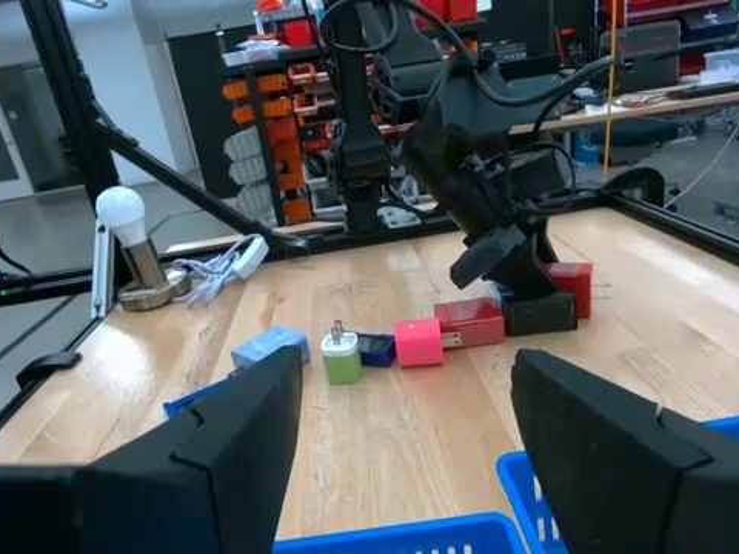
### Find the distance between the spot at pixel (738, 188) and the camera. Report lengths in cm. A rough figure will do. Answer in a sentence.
The range from the camera to the spot at pixel (738, 188) is 327 centimetres.

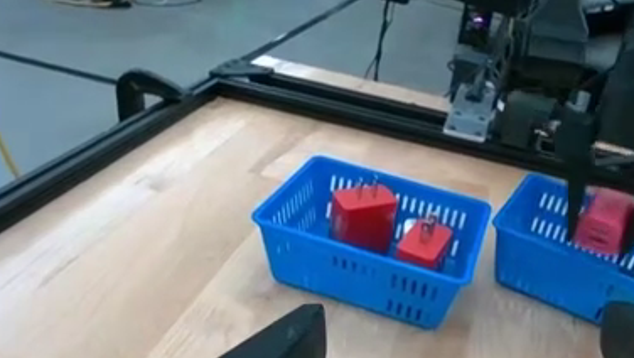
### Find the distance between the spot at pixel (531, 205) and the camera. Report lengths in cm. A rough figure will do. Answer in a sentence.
The range from the camera to the spot at pixel (531, 205) is 45 centimetres.

